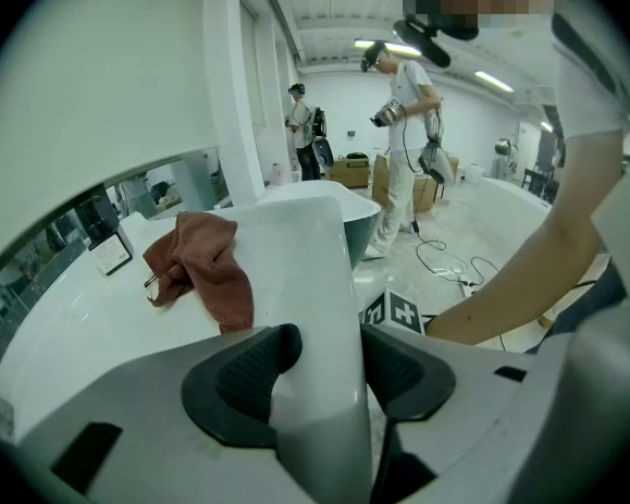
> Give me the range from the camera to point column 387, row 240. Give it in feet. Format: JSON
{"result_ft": 4.0}
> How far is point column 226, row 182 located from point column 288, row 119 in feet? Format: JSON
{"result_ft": 4.6}
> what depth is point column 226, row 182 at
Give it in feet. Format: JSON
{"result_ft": 3.4}
